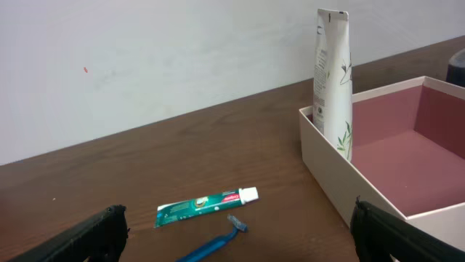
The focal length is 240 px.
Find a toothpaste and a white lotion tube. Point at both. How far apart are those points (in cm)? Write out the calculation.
Toothpaste: at (178, 211), depth ~ 32.1 cm
White lotion tube: at (333, 62), depth ~ 23.5 cm
Offset in the image plane ~ 24.9 cm
Depth offset = 32.1 - 23.5 = 8.6 cm
Total distance = sqrt(offset in the image plane**2 + depth offset**2) = sqrt(24.9**2 + 8.6**2) = 26.3 cm
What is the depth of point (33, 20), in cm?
45.8
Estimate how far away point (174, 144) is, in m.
0.495
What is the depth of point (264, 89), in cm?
63.2
